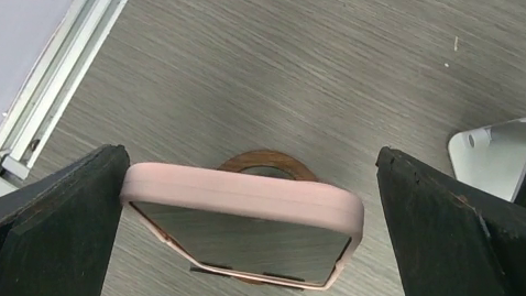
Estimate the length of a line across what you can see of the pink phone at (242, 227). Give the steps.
Real size ≈ 7.0 cm
Edge pixels: (139, 215), (359, 241)
Size in pixels = √((359 − 139)² + (241 − 215)²) = 222 px
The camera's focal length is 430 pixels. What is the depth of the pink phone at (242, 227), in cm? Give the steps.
Depth = focal length × real size ÷ size in pixels = 430 × 7.0 ÷ 222 = 13.6 cm
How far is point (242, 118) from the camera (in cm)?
32.3
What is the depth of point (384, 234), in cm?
30.2
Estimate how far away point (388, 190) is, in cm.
13.8
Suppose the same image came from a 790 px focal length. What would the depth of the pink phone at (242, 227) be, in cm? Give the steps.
Depth = focal length × real size ÷ size in pixels = 790 × 7.0 ÷ 222 = 24.9 cm
